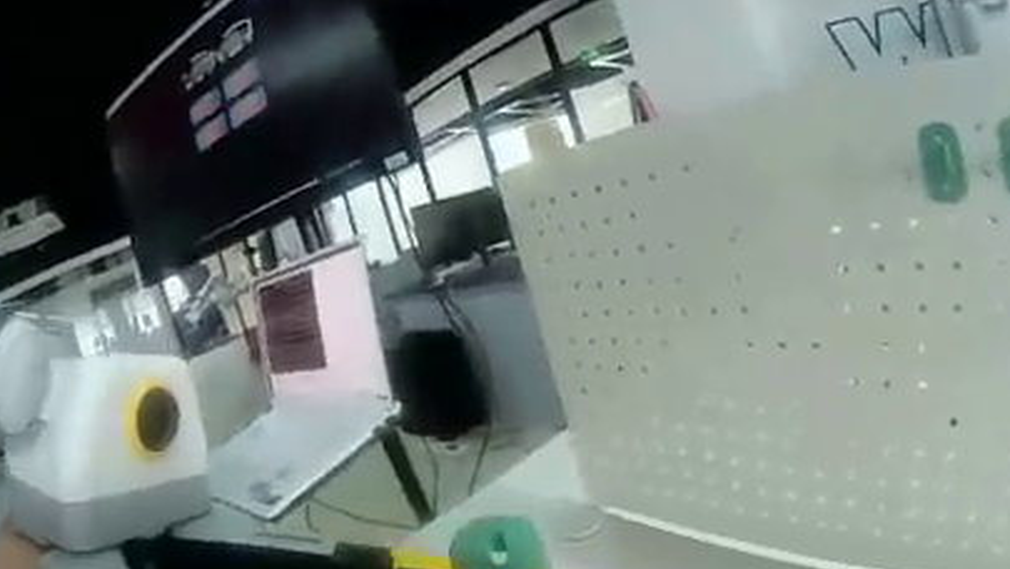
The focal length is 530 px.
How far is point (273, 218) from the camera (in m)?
0.65
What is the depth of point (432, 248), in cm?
319.0
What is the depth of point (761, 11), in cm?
206.2
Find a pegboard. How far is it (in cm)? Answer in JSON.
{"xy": [904, 410], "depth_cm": 27.0}
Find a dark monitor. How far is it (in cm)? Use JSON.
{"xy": [460, 228], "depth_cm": 314.7}
